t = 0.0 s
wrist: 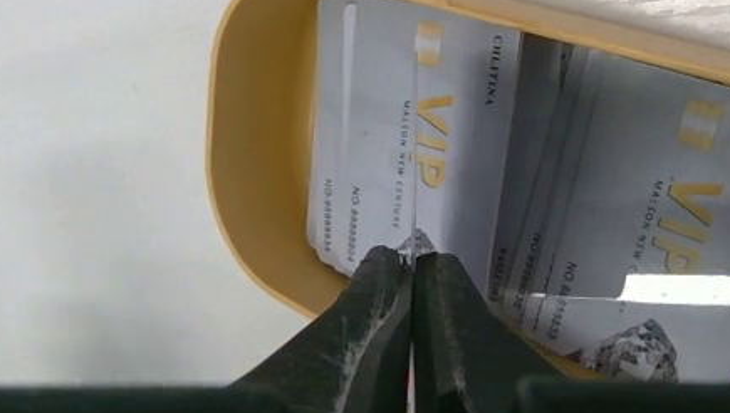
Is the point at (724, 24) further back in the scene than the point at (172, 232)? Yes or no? No
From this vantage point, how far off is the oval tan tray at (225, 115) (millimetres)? Looks like 233 millimetres.
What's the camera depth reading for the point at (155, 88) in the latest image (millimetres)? Roughly 320 millimetres.
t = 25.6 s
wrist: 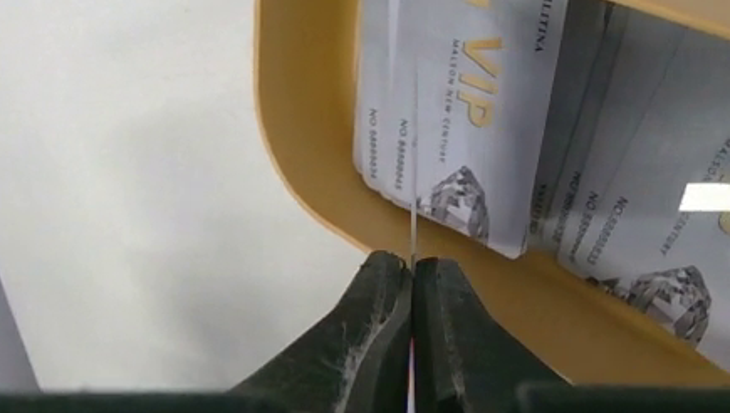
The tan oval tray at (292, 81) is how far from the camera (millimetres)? 242 millimetres, roughly.
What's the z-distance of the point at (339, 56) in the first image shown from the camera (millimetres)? Roughly 217 millimetres.
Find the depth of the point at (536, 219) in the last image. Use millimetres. The point at (536, 219) in the last image sits about 218 millimetres away.
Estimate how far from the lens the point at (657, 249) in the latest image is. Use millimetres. Depth: 191 millimetres.
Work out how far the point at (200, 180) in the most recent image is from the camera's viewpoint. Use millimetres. 362 millimetres from the camera.
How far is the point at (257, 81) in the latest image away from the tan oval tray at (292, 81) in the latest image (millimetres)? Just about 13 millimetres.
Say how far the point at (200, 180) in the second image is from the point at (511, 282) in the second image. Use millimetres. 194 millimetres or so.
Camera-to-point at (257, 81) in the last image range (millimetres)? The point at (257, 81) in the last image sits about 235 millimetres away.
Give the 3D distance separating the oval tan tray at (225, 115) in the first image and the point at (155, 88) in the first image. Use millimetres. Best guess: 101 millimetres.
